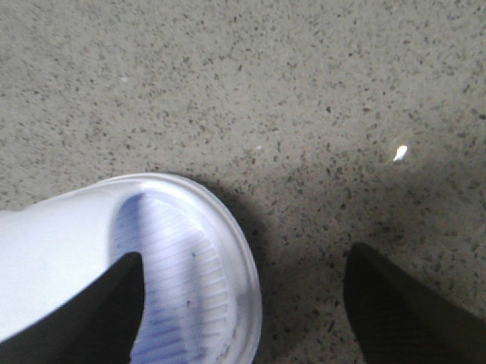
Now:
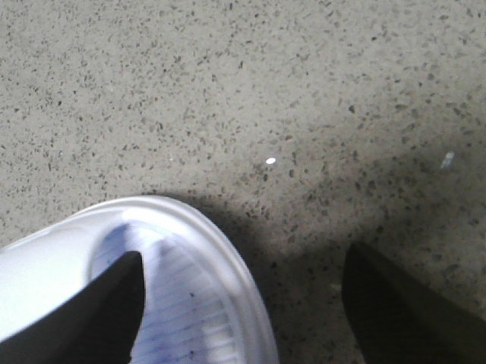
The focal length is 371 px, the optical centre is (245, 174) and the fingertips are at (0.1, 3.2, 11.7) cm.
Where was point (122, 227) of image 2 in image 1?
[137, 196]
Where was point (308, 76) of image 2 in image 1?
[295, 80]
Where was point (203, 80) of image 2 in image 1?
[206, 78]
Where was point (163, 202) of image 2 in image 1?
[171, 177]
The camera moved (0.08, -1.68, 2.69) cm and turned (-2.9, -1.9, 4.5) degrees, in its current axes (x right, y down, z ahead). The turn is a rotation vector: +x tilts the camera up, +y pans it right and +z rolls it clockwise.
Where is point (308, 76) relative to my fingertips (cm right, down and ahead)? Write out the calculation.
Same point in image 1: (295, 80)
Lens distortion: small
Without the rotation = (295, 80) rotated by (2.9, 1.9, -4.5) degrees = (300, 55)
Disparity in y = 55 − 76 = -21 px
Pixels from centre = 55 − 174 = -119 px
Depth = (focal length × move down − pixels from centre × move ahead) ÷ disparity = (371 × (-1.68) − (-119) × 2.69) ÷ (-21) = (-623.28 − (-320.11)) ÷ (-21) = -303.17 ÷ (-21) = 14.4 cm
Right of the camera = (x − centre x) × depth ÷ focal length = (308 − 245) × 14.4 ÷ 371 = 2.4 cm
Down from the camera = (y − centre y) × depth ÷ focal length = (76 − 174) × 14.4 ÷ 371 = -3.8 cm
Offset = (right, down, depth) − fingertips = (2.4, -3.8, 14.4) − (0.1, 3.2, 11.7) = (2.3, -7.0, 2.7) cm
Is that point where the fingertips would close? no
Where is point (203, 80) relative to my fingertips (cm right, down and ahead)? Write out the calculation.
Same point in image 1: (206, 78)
Lens distortion: small
Without the rotation = (206, 78) rotated by (2.9, 1.9, -4.5) degrees = (210, 61)
Disparity in y = 61 − 80 = -19 px
Pixels from centre = 61 − 174 = -113 px
Depth = (focal length × move down − pixels from centre × move ahead) ÷ disparity = (371 × (-1.68) − (-113) × 2.69) ÷ (-19) = (-623.28 − (-303.97)) ÷ (-19) = -319.31 ÷ (-19) = 16.8 cm
Right of the camera = (x − centre x) × depth ÷ focal length = (203 − 245) × 16.8 ÷ 371 = -1.9 cm
Down from the camera = (y − centre y) × depth ÷ focal length = (80 − 174) × 16.8 ÷ 371 = -4.3 cm
Offset = (right, down, depth) − fingertips = (-1.9, -4.3, 16.8) − (0.1, 3.2, 11.7) = (-2.0, -7.5, 5.1) cm
Is that point where the fingertips would close? no
